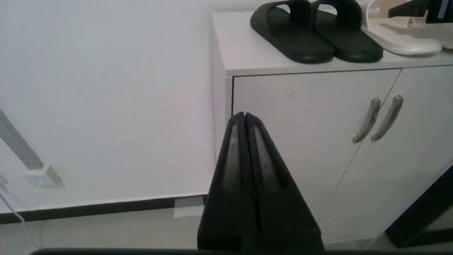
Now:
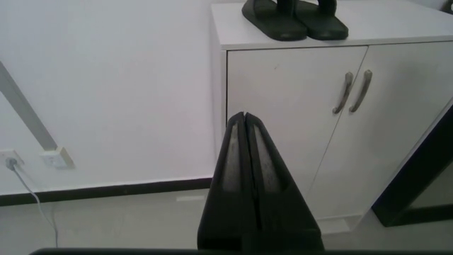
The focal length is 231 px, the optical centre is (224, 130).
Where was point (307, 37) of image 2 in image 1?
[334, 59]
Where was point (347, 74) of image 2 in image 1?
[373, 100]
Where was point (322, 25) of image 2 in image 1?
[351, 43]
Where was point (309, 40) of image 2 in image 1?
[336, 61]
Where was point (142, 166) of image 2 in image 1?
[137, 183]
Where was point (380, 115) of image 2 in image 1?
[406, 142]
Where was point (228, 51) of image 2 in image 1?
[234, 77]
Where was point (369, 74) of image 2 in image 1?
[400, 99]
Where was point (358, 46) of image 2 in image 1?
[390, 69]
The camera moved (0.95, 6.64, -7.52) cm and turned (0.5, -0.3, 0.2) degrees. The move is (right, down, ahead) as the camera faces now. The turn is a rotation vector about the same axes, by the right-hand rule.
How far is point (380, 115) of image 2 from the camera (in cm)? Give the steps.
In image 1: (406, 142)
Lens distortion: too large to triangulate
Depth by eye ≈ 56.1 cm
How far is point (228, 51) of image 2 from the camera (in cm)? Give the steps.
In image 1: (234, 77)
Lens distortion: small
With the camera's turn undone = (234, 77) rotated by (-0.5, 0.3, -0.2) degrees = (235, 79)
Disparity in y = 79 - 51 = 28 px
Pixels from centre = 79 - 130 = -51 px
Depth = (focal length · move down - pixels from centre · move ahead) / disparity = (231 · 6.64 - (-51) · (-7.52)) / 28 = (1533.84 - 383.52) / 28 = 1150.32 / 28 = 41.1 cm
